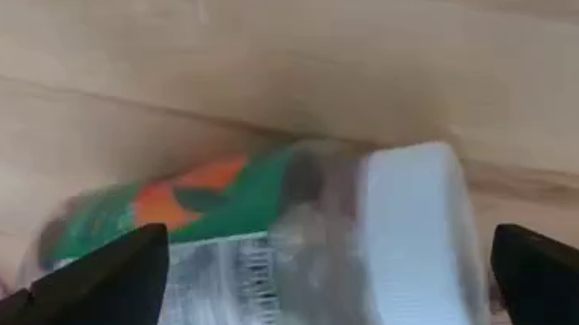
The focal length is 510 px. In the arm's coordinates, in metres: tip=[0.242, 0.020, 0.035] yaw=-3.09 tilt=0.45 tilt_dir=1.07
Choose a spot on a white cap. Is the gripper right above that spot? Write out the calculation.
White cap: pixel (420, 248)
Going straight down, the gripper lands at: (338, 241)
Error right in the picture ≈ 0.016 m
Error up in the picture ≈ 0.006 m
Picture right, in the arm's axes = (cos(yaw), sin(yaw)) = (cos(-3.09), sin(-3.09)) = (-0.999, -0.052)
Picture up, in the arm's axes = (-sin(yaw), cos(yaw)) = (0.052, -0.999)
Move = error right × picture right + error up × picture up = 0.016 × (-0.999, -0.052) + 0.006 × (0.052, -0.999) = (-0.016, -0.007) m
Goal = tip + move = (0.242, 0.020) + (-0.016, -0.007) = (0.226, 0.013) m
Distance to move = √((-0.016)² + (-0.007)²) = 0.017 m
Lined up (within 0.02 m)? 0.017 < 0.02, so yes
